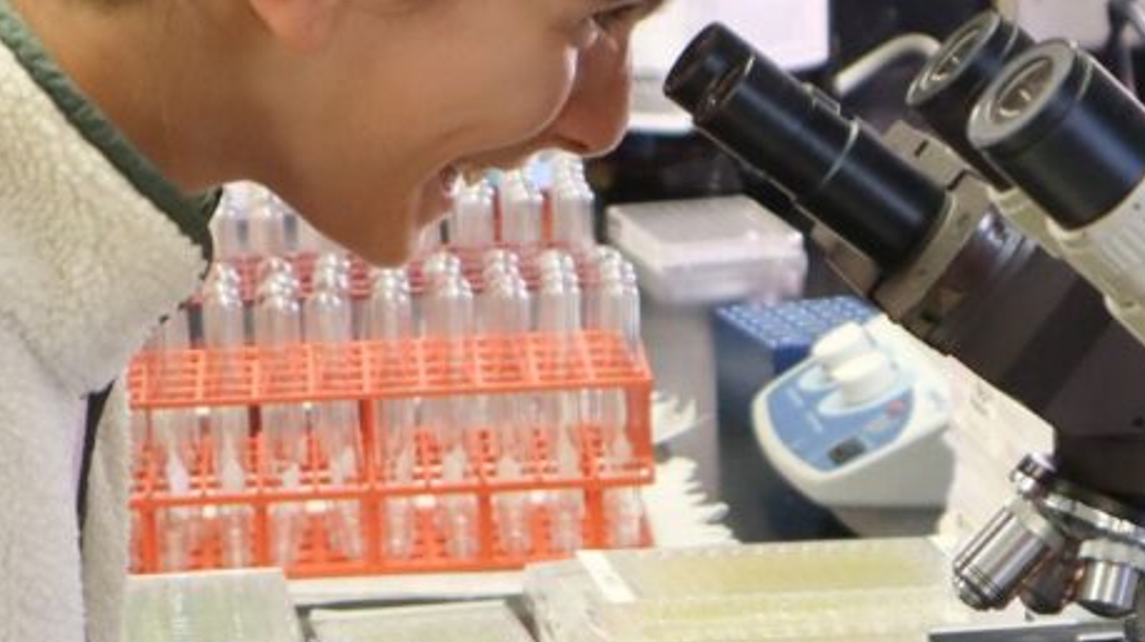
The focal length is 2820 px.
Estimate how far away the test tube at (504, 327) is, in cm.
223.5
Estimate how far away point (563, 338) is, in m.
2.209
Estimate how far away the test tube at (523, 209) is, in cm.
249.0
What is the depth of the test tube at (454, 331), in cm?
220.4
